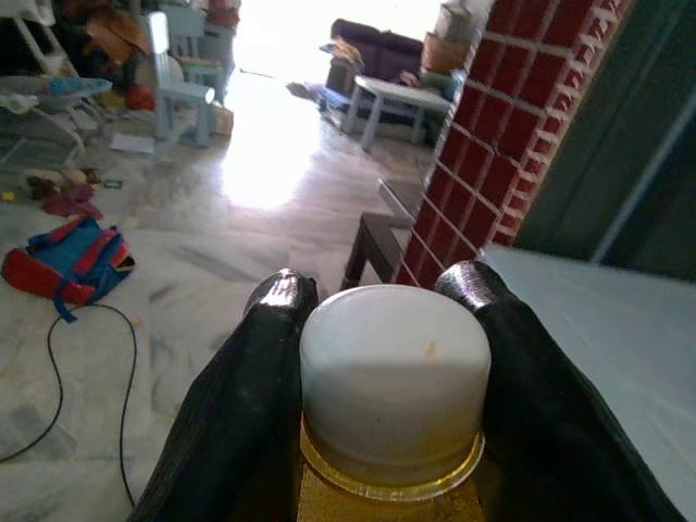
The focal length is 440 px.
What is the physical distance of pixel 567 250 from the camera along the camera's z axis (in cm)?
45.2

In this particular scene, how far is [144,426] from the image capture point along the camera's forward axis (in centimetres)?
90.5

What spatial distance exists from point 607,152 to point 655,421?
0.244m

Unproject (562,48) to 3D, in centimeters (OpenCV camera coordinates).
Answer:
(17.7, -17.3, 36.8)

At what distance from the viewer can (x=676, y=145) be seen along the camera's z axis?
1.323 feet

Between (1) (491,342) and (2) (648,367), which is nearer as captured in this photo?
(1) (491,342)

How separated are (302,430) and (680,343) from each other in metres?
0.392

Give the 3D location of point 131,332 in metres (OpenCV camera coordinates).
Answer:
(-0.540, 0.189, 1.087)

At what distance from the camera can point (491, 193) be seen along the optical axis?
441 millimetres

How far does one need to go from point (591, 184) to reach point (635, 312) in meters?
0.124

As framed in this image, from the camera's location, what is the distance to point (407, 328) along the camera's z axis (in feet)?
0.217

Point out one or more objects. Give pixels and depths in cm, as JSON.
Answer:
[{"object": "bottle", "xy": [394, 381], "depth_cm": 5.9}]

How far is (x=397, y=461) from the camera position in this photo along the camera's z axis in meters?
0.061

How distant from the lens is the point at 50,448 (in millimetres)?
838

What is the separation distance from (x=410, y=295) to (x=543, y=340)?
2.1cm

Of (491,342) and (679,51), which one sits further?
(679,51)

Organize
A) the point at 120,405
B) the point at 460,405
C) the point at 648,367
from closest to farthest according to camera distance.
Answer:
the point at 460,405
the point at 648,367
the point at 120,405

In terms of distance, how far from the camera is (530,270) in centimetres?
37.7
